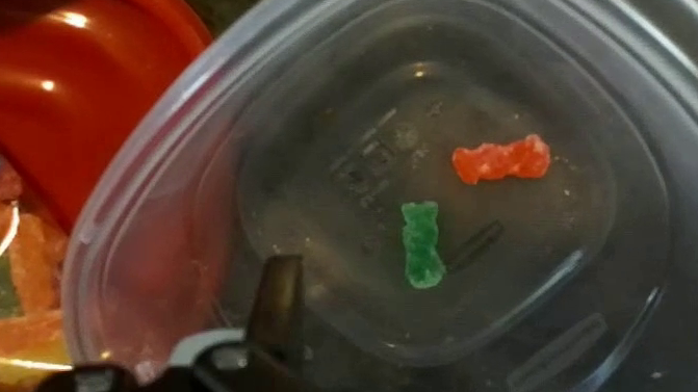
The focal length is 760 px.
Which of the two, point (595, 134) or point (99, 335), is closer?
point (99, 335)

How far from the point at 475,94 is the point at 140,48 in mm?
104

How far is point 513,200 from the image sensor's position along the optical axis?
9.85 inches

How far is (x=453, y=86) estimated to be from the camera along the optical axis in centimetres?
23.9

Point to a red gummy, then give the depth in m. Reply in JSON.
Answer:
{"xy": [500, 160], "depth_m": 0.241}

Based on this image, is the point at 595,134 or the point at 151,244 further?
the point at 595,134

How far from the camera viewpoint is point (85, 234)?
6.77 inches

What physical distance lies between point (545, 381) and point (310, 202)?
97mm

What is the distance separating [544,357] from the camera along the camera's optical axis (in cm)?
25.4

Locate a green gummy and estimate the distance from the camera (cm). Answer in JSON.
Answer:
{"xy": [422, 244], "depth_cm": 25.1}

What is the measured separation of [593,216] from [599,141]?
0.027 metres

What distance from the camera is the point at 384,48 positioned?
0.236 m

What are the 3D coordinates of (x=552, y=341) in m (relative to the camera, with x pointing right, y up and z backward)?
(0.068, -0.049, -0.255)

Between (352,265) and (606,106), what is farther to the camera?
(352,265)

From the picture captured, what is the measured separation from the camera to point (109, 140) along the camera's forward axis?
242 mm

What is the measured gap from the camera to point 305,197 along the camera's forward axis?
0.833ft

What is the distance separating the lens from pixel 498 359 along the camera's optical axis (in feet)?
0.863

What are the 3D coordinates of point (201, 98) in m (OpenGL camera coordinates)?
(-0.031, 0.021, -0.161)

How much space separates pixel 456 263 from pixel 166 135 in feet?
0.414
